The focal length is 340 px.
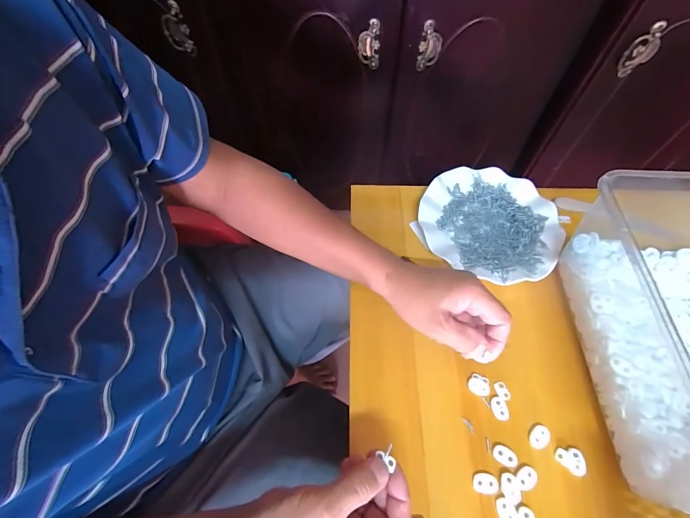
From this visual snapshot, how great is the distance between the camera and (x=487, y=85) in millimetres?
708

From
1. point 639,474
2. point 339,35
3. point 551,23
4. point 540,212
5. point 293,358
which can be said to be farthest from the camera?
point 339,35

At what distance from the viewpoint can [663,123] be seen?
699mm

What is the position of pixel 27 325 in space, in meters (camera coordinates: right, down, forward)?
(-0.176, 0.037, 0.191)

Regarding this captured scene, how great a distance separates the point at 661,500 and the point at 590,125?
0.686 m

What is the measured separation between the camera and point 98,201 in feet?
0.791

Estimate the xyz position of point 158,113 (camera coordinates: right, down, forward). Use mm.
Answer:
(-153, -119, 283)

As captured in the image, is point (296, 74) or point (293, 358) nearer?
point (293, 358)

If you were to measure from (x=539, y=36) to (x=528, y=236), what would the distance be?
407 mm

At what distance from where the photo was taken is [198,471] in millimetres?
387

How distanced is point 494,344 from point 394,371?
0.111 m

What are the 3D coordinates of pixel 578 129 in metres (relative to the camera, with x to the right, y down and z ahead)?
(0.490, -0.272, 0.723)

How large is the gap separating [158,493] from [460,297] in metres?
0.373

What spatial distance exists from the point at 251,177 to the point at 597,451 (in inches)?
17.79

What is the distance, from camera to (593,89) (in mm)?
648

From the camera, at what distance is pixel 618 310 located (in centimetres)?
37.3

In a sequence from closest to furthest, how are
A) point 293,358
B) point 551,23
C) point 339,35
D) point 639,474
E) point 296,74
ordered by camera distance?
1. point 639,474
2. point 293,358
3. point 551,23
4. point 339,35
5. point 296,74

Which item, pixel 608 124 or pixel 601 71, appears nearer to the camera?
pixel 601 71

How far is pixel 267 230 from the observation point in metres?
0.380

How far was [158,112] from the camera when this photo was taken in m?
0.283

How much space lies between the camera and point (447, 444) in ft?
1.149

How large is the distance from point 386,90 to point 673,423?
0.732 metres
